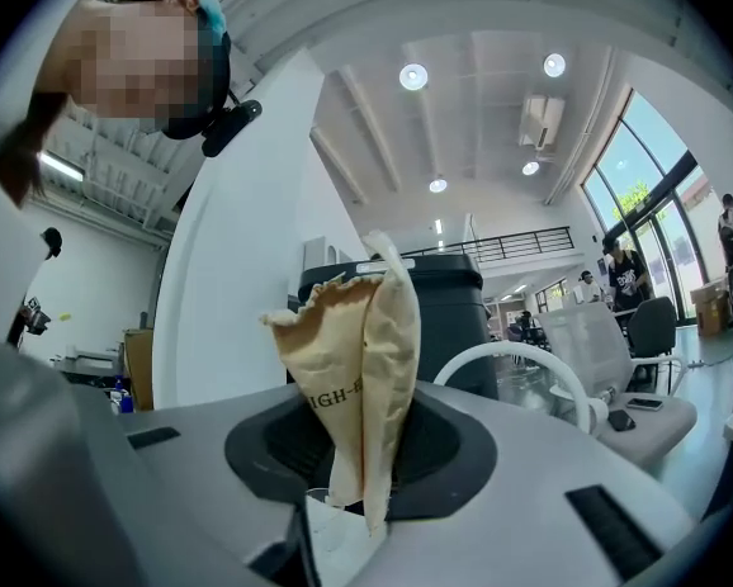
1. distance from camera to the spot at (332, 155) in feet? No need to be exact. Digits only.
13
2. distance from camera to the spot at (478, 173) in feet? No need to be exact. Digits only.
14
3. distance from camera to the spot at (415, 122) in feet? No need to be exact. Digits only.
11
